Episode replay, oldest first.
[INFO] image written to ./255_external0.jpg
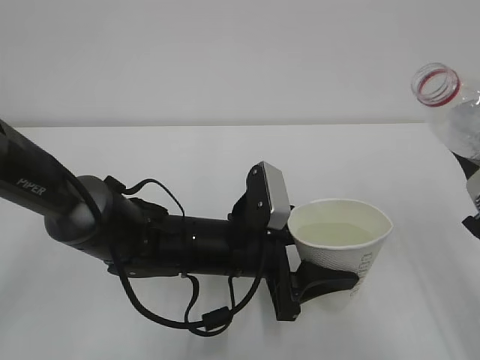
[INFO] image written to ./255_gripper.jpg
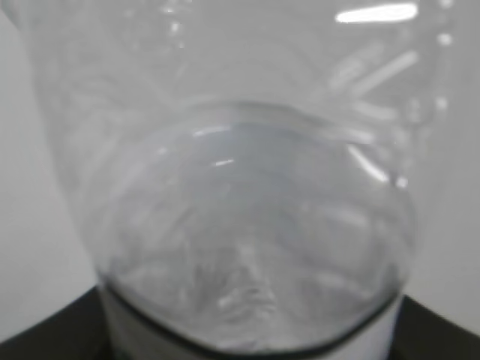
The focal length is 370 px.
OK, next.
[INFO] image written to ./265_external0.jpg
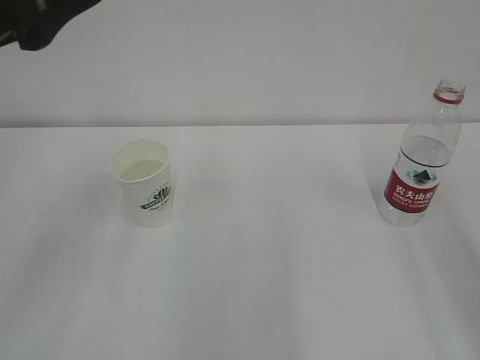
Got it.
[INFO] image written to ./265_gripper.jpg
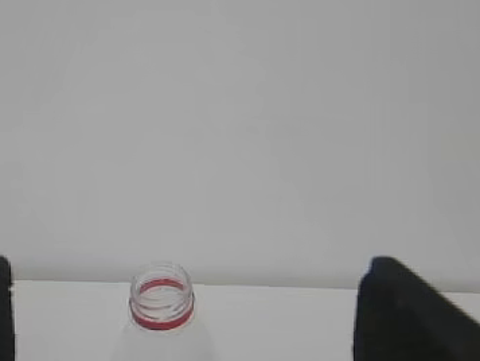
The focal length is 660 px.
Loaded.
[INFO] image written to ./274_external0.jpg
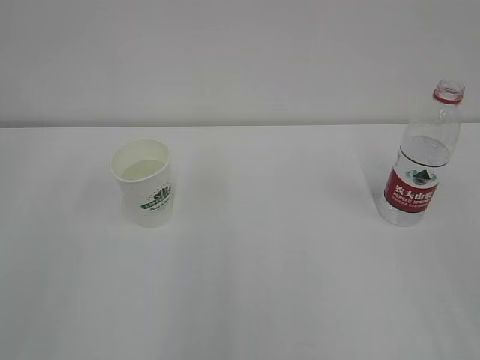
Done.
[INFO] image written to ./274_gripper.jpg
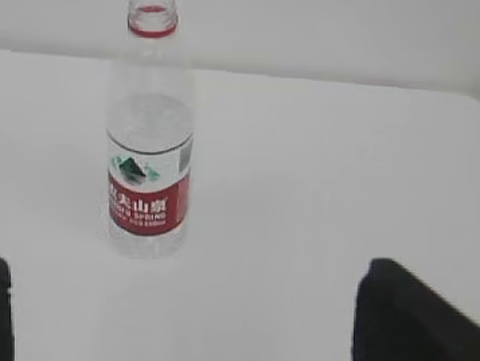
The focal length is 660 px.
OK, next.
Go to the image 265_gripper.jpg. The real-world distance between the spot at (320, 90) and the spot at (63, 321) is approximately 11.9 inches.
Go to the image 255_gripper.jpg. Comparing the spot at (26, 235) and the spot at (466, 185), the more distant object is the spot at (466, 185).
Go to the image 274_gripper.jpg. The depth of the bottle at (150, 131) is 17.1 inches.
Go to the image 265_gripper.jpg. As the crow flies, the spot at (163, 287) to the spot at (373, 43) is 10.7 inches.
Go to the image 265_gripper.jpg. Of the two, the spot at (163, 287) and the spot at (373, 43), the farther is the spot at (373, 43).
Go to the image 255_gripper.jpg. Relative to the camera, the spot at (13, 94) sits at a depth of 14.7 inches.
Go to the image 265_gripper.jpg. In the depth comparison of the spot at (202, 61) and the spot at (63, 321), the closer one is the spot at (202, 61).
